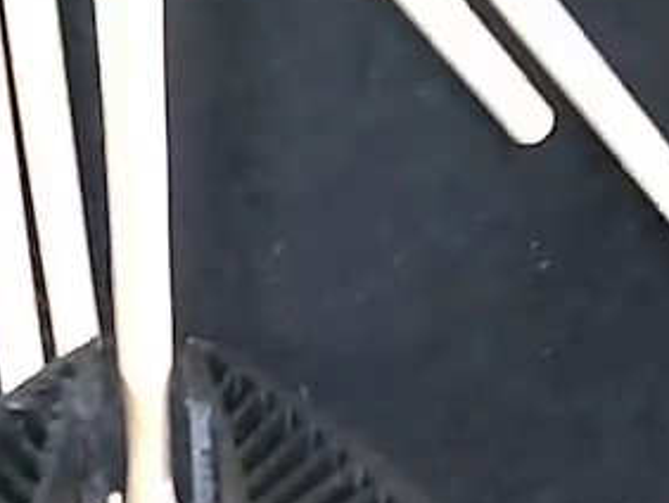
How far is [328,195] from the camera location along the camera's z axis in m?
0.148

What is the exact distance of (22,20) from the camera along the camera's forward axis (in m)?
0.125

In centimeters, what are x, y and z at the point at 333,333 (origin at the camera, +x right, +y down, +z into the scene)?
(0.0, 1.2, 15.4)

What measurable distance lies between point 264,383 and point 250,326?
2.8cm

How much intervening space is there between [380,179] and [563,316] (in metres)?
0.037

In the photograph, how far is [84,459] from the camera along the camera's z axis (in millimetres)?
116

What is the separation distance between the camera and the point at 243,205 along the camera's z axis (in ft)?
0.474

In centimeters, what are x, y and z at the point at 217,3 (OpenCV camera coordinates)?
(-1.5, -3.2, 13.7)

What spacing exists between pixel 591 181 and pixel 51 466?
9.0 cm

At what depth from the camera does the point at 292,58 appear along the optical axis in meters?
0.142

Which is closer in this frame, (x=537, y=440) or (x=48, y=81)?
(x=48, y=81)

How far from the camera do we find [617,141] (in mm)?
157

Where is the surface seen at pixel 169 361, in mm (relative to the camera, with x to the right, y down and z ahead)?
(-20, 13, 130)

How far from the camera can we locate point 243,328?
14.9 cm

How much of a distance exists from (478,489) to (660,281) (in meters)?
0.042

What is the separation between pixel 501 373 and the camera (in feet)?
0.538

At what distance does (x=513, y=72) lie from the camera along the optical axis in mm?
149

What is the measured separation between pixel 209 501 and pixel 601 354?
72 mm
